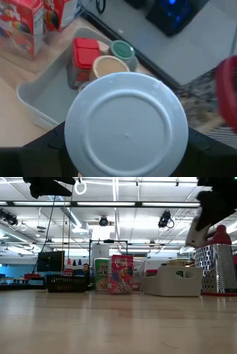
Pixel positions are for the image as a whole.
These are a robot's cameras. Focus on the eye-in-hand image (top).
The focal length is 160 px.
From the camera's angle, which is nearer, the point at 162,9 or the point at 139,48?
the point at 139,48

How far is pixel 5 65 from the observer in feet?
0.955

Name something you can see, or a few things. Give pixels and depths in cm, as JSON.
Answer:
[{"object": "white-capped jar", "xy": [126, 129], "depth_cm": 5.9}]

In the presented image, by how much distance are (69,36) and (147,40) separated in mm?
1910

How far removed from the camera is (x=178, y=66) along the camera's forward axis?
213.0 centimetres

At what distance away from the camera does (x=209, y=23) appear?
3.274 m

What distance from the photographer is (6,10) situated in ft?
0.764

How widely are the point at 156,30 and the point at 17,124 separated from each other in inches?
94.60

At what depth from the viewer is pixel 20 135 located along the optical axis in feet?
0.802

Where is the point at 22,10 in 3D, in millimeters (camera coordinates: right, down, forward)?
(-144, -117, 230)

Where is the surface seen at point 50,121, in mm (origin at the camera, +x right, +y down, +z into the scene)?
(-97, 48, 222)

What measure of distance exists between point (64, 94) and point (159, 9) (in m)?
2.365

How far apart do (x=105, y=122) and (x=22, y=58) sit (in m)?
0.324

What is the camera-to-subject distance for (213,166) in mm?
54

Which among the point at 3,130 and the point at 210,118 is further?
the point at 3,130

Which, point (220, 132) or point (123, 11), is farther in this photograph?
point (123, 11)

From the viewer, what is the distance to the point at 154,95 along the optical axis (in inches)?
2.46

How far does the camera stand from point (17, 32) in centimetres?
26.3
